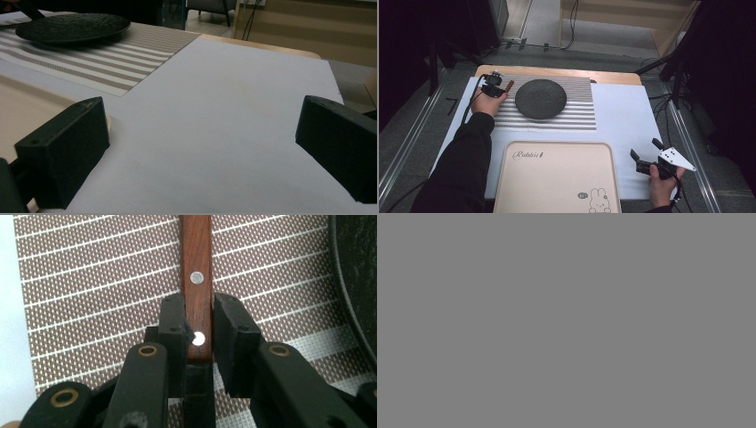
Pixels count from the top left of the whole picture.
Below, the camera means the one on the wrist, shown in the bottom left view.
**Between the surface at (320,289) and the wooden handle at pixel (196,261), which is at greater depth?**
the surface at (320,289)

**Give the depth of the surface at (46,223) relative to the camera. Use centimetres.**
12.0 centimetres

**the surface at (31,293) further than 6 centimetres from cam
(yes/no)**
yes

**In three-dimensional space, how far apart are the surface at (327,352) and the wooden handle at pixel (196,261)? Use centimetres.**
7.2 centimetres

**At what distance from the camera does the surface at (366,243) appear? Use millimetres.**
106 millimetres

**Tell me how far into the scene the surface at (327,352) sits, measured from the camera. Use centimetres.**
11.2 centimetres

